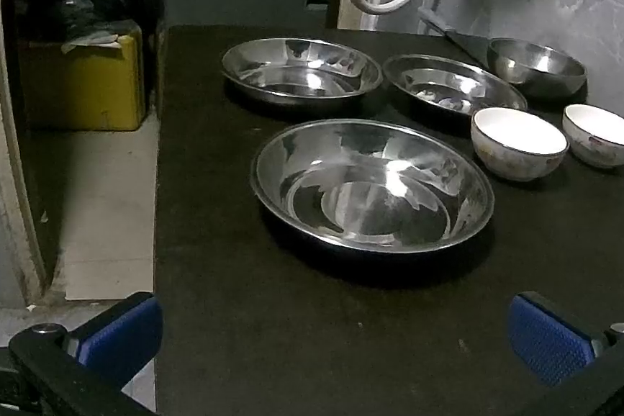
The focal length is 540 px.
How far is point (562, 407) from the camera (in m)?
0.067
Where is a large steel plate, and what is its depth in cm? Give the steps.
Location: (373, 186)
Opposite edges: (250, 168), (494, 207)
Apparent span = √((494 − 250)² + (207 − 168)²) = 247 px
Physical span ≈ 16.4 cm
Distance = focal length × physical span ÷ apparent span = 540 × 16.4 ÷ 247 = 35.9 cm
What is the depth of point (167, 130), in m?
0.443
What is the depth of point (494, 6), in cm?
79.4
